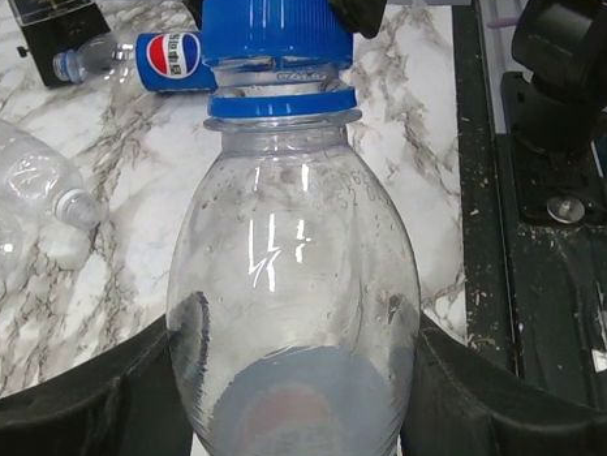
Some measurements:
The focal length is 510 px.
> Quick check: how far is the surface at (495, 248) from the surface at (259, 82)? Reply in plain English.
Around 366mm.
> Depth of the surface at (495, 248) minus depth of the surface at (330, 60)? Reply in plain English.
The gap is 324mm.
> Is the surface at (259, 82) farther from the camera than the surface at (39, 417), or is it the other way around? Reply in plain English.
The surface at (259, 82) is further away.
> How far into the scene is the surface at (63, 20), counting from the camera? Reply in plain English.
About 539mm from the camera.
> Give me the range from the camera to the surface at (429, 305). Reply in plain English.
That's 371mm.
